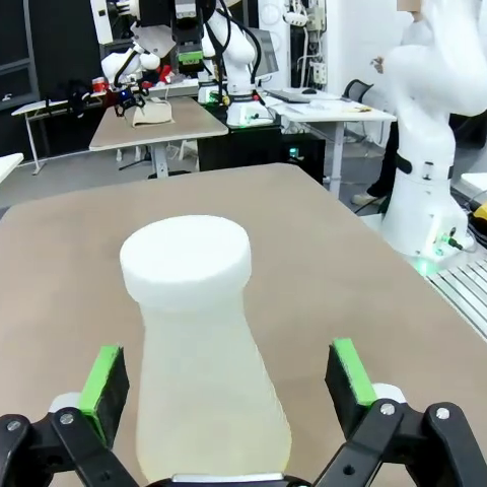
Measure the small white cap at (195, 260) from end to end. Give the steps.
True span: about 4.8 cm
Edges: (123, 271), (249, 253)
Span in the image = sqrt((249 - 123)^2 + (271 - 253)^2) = 127 px
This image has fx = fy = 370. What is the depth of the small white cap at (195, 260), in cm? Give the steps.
Distance = focal length * true span / span in the image = 370 * 4.8 / 127 = 14.0 cm
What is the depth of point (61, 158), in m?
3.95
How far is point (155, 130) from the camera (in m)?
1.58
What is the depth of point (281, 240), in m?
0.47
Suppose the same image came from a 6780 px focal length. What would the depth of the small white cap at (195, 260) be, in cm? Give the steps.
Distance = focal length * true span / span in the image = 6780 * 4.8 / 127 = 256.3 cm
